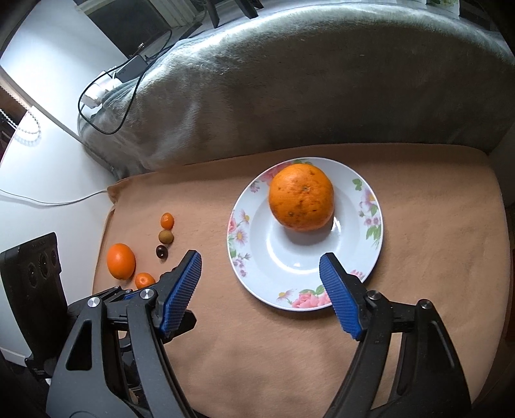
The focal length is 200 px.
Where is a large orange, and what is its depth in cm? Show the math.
Pixel: (301, 193)
Endpoints: (301, 163), (301, 231)
Apparent size = 231 - 163 = 68 px
True size ~ 7.0 cm
Depth = focal length * true size / apparent size = 200 * 7.0 / 68 = 20.6 cm
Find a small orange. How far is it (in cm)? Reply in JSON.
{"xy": [120, 256], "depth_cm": 30.7}
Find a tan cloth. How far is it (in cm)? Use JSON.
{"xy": [251, 359], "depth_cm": 19.1}
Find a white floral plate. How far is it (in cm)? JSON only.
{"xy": [274, 260], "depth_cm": 22.9}
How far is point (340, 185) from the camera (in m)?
0.220
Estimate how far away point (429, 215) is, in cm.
17.1
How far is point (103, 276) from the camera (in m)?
0.369
